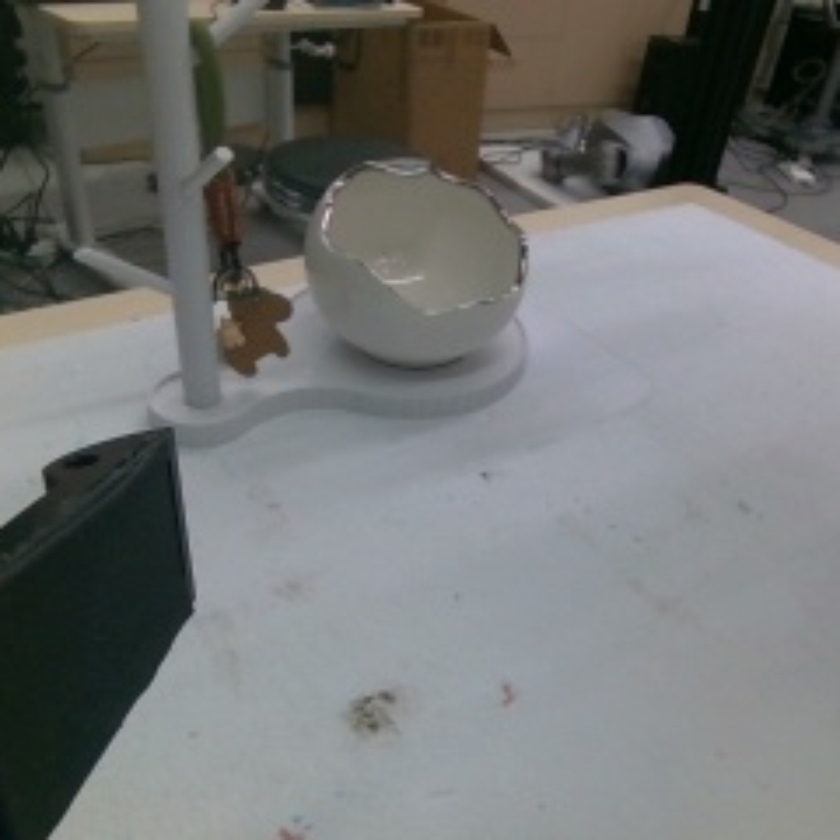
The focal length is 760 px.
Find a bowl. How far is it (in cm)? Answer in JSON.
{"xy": [414, 250], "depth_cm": 50.8}
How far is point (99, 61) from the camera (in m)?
2.04
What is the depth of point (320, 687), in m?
0.31
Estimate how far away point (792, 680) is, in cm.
33.7
